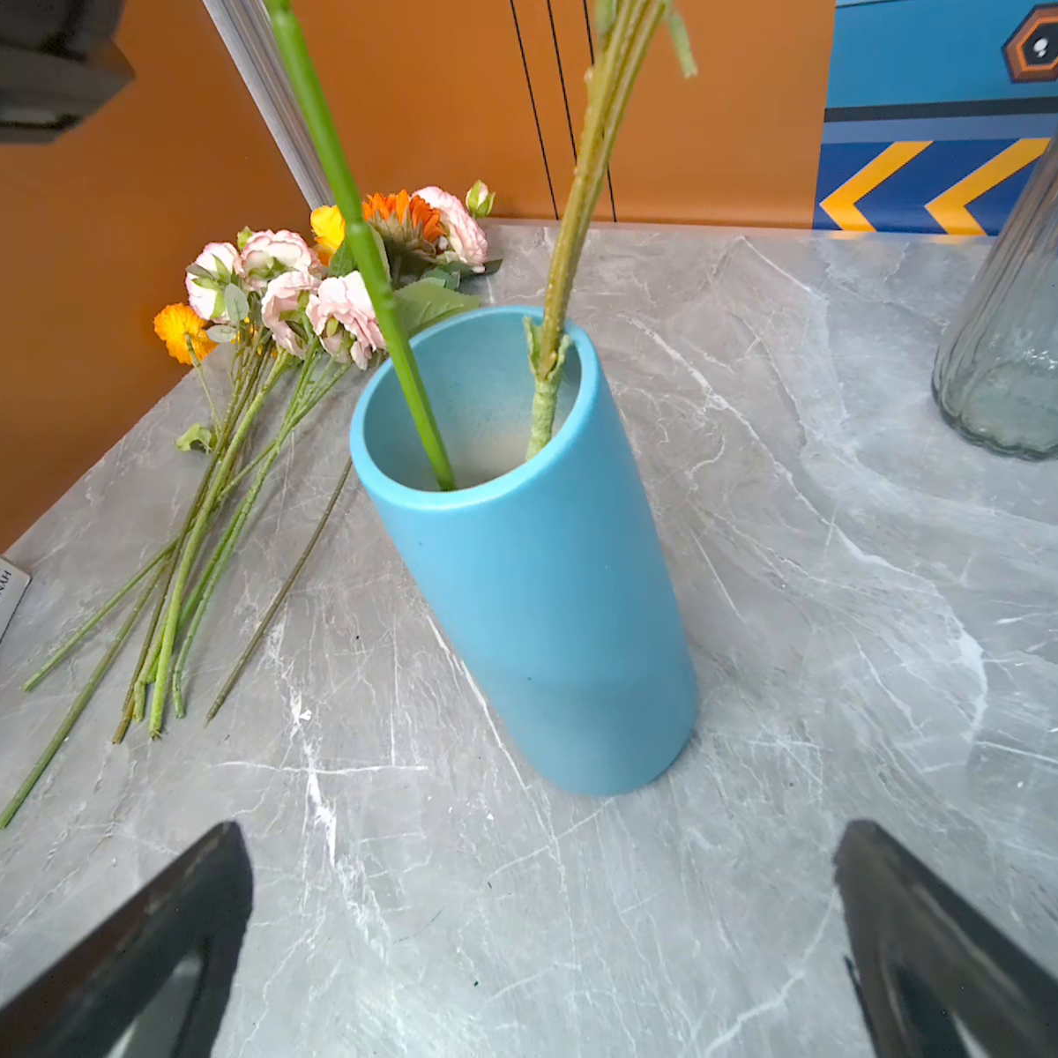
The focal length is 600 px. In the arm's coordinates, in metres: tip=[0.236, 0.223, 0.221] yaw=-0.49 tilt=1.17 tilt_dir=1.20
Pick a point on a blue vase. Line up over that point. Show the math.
Blue vase: pixel (530, 553)
Going straight down, the gripper lands at: (664, 960)
Gap right in the image ~ -0.007 m
Gap up in the image ~ 0.068 m
Image right, in the arm's axes = (cos(yaw), sin(yaw)) = (cos(-0.49), sin(-0.49)) = (0.882, -0.471)
Image up, in the arm's axes = (-sin(yaw), cos(yaw)) = (0.471, 0.882)
Move = gap right * image right + gap up * image up = -0.007 * (0.882, -0.471) + 0.068 * (0.471, 0.882) = (0.026, 0.063) m
New position = tip + move = (0.236, 0.223) + (0.026, 0.063) = (0.262, 0.286) m
Length of the move = sqrt(0.026**2 + 0.063**2) = 0.068 m
Already lined up (within 0.02 m)? 0.068 >= 0.02, so no
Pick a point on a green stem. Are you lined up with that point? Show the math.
Green stem: pixel (400, 361)
Going straight down, the gripper lands at: (664, 960)
Gap right in the image ~ -0.033 m
Gap up in the image ~ 0.107 m
Image right, in the arm's axes = (cos(yaw), sin(yaw)) = (cos(-0.49), sin(-0.49)) = (0.882, -0.471)
Image up, in the arm's axes = (-sin(yaw), cos(yaw)) = (0.471, 0.882)
Move = gap right * image right + gap up * image up = -0.033 * (0.882, -0.471) + 0.107 * (0.471, 0.882) = (0.021, 0.110) m
New position = tip + move = (0.236, 0.223) + (0.021, 0.110) = (0.257, 0.333) m
Length of the move = sqrt(0.021**2 + 0.110**2) = 0.112 m
Lined up (within 0.02 m)? 0.112 >= 0.02, so no
